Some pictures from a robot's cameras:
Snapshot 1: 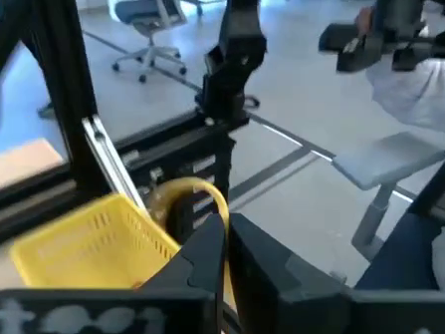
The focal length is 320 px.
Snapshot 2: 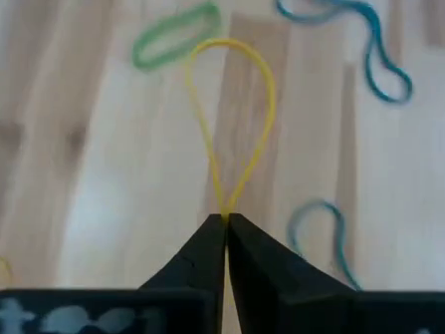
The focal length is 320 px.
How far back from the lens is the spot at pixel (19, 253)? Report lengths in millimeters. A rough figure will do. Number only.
198
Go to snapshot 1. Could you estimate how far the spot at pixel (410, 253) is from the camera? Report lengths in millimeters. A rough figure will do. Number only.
688
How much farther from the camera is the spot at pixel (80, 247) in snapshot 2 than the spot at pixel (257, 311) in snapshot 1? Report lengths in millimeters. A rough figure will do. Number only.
131
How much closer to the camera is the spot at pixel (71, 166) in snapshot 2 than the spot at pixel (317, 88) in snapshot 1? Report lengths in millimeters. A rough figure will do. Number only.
2555
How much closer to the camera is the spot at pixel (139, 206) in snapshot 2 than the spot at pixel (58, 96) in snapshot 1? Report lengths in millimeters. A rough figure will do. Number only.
107
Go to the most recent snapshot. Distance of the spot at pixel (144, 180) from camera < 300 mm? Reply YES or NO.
YES
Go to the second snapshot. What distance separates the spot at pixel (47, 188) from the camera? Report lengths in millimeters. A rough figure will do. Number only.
209
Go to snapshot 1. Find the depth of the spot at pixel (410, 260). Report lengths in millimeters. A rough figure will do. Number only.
673
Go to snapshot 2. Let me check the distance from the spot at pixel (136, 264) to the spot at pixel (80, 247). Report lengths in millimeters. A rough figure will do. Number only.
38
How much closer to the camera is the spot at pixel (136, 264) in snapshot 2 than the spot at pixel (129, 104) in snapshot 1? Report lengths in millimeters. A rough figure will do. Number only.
2208
